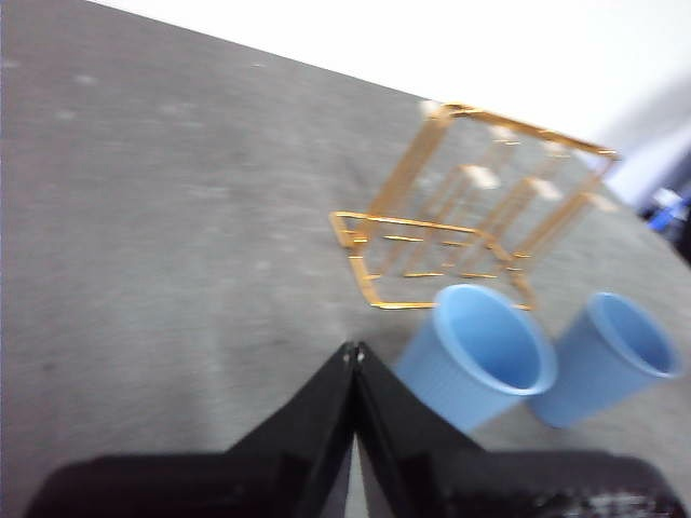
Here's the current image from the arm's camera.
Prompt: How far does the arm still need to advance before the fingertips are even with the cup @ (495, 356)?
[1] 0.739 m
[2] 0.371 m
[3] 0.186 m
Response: [3] 0.186 m

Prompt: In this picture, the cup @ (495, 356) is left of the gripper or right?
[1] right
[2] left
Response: [1] right

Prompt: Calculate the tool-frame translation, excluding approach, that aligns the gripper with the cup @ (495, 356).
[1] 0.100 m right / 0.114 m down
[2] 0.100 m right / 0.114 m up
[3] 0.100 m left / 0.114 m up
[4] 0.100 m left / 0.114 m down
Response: [1] 0.100 m right / 0.114 m down

